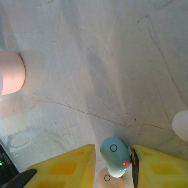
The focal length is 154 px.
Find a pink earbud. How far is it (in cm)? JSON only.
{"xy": [106, 180], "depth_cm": 10.1}
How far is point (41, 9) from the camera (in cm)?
12.0
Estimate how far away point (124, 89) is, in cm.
8.6
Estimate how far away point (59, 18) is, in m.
0.108
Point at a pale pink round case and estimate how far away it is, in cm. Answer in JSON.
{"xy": [7, 72], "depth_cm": 15.5}
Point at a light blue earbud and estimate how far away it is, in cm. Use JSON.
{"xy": [114, 154], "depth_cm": 8.8}
